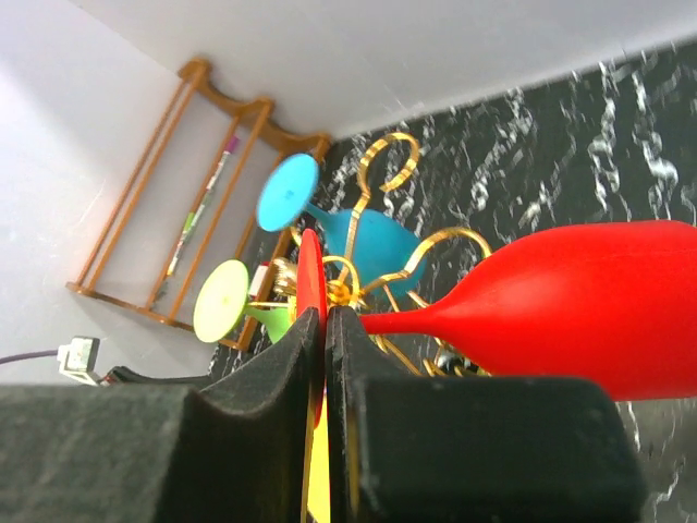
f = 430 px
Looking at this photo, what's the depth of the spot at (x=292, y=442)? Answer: 88 millimetres.
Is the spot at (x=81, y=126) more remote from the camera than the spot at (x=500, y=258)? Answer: Yep.
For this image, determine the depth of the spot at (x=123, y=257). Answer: 834 millimetres.
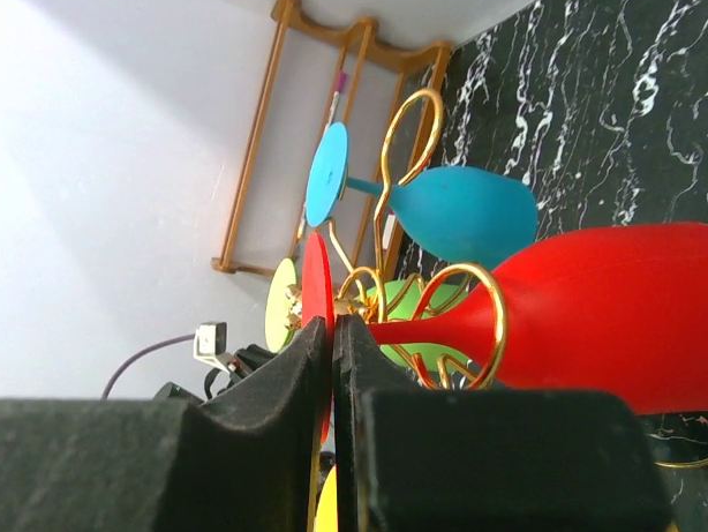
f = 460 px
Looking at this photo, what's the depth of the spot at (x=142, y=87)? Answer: 804 millimetres.
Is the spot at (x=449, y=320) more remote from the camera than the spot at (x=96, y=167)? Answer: Nope.
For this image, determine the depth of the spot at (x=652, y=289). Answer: 158 millimetres.
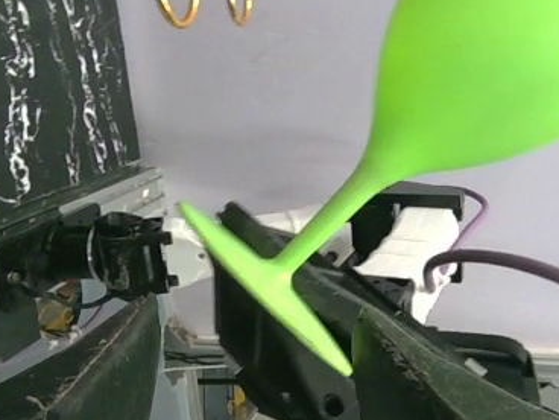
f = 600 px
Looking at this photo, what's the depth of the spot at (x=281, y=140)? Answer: 855 millimetres.
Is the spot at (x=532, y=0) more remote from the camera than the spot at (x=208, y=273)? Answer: Nope.
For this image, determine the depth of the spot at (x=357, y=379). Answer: 135 millimetres.
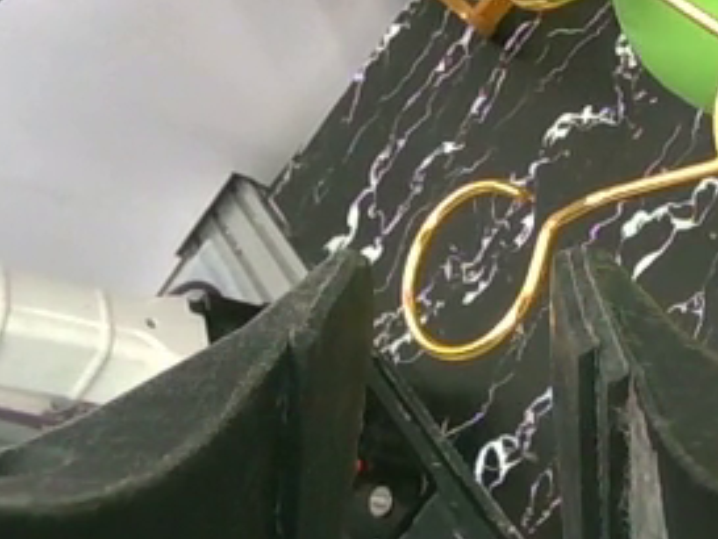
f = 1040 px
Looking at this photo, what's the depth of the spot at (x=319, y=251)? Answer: 849 millimetres.
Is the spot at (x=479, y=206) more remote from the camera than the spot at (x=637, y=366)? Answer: Yep.
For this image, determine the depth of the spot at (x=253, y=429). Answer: 93 millimetres.
